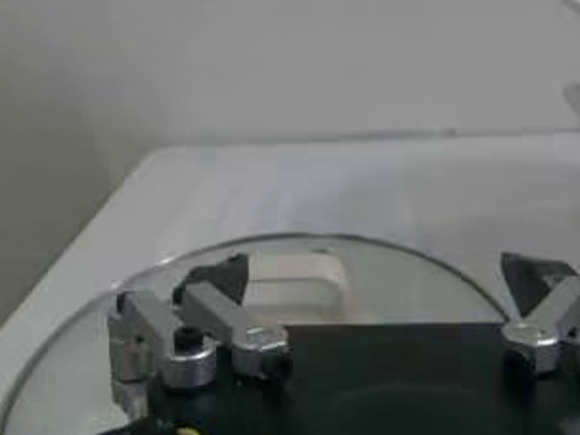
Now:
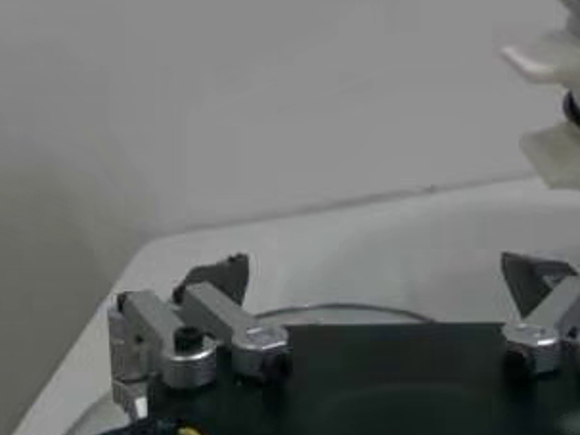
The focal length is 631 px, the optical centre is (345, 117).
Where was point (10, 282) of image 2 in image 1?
[11, 174]
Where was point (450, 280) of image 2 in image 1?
[461, 226]
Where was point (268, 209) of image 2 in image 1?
[280, 133]
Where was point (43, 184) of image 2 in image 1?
[53, 79]
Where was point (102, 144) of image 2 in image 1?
[117, 45]
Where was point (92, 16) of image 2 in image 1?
out of view
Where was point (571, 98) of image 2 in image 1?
out of view
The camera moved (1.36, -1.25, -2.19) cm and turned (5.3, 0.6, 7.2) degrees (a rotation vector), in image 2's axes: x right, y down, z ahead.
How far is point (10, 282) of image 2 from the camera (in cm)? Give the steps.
In image 1: (11, 174)
Lens distortion: small
Corrected for the turn = (11, 174) rotated by (-5.3, -0.6, -7.2) degrees = (11, 277)
Disparity in y = 277 - 282 = -5 px, too small to triangulate
Depth: about 70.7 cm
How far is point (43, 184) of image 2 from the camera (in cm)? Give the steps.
In image 1: (53, 79)
Lens distortion: small
Corrected for the turn = (53, 79) rotated by (-5.3, -0.6, -7.2) degrees = (46, 175)
Disparity in y = 175 - 184 = -9 px, too small to triangulate
Depth: about 67.9 cm
